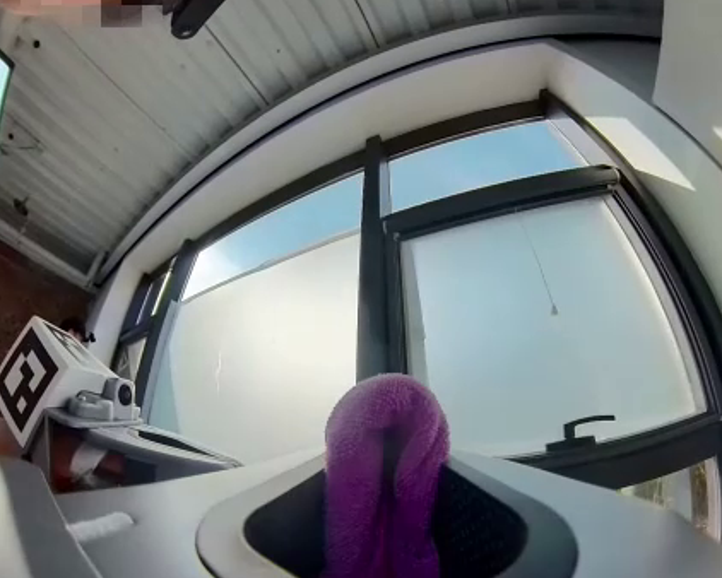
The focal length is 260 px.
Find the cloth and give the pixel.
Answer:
[385,525]

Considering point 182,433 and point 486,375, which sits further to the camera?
point 182,433

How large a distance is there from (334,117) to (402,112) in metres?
0.344

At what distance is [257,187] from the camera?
5.193 ft

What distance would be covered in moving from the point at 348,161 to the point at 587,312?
4.384 feet

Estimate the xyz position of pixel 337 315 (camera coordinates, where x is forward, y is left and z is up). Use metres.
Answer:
(0.940, 0.085, -0.095)

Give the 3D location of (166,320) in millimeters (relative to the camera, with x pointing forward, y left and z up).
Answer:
(1585, 1336, -182)

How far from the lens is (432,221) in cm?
83.8

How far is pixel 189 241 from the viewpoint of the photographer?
1.925 m

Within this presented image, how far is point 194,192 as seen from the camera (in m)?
1.610

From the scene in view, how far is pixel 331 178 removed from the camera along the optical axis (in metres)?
1.425

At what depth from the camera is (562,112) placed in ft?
2.791

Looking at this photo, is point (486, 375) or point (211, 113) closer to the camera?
point (486, 375)

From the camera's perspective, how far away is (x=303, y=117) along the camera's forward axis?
1.258m

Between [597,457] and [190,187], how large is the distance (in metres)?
2.411

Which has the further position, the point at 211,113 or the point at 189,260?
the point at 189,260

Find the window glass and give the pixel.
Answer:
(534, 320)

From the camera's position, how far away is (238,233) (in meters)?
1.701

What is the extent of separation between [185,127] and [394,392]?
2.109 meters
